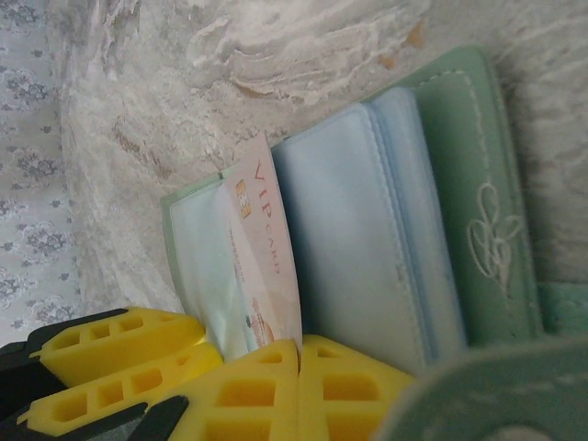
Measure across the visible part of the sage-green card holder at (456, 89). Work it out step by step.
Real span ≈ 5.3 cm
Edge pixels: (438, 58), (520, 340)
Apparent span = √((520 - 438)² + (340 - 58)²) = 294 px
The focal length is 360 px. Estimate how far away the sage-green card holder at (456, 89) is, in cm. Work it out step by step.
Depth = focal length × real span / apparent span = 360 × 5.3 / 294 = 6.5 cm
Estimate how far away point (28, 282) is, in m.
0.536
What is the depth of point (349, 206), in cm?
8.4
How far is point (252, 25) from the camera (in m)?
0.117
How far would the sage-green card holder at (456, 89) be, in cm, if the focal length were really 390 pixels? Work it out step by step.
Depth = focal length × real span / apparent span = 390 × 5.3 / 294 = 7.0 cm
